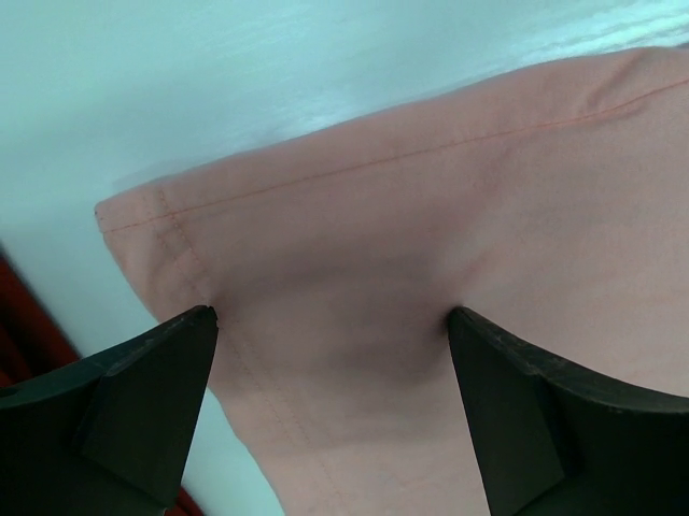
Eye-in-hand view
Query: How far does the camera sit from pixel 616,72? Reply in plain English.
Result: From the look of it, pixel 616,72 is 11.9 cm from the camera.
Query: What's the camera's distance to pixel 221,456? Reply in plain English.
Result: Relative to the camera, pixel 221,456 sits at a depth of 18.5 cm.
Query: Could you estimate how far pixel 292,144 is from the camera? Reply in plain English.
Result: The distance between the lens and pixel 292,144 is 13.2 cm.
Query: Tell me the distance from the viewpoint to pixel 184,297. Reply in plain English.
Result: The depth of pixel 184,297 is 15.2 cm.
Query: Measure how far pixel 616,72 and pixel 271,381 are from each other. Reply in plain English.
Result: The 3D distance between pixel 616,72 and pixel 271,381 comes to 15.3 cm.
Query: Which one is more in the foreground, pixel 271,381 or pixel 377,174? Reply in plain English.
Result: Depth-wise, of pixel 271,381 and pixel 377,174, the nearer is pixel 377,174.
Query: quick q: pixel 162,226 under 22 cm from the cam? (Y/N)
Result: Y
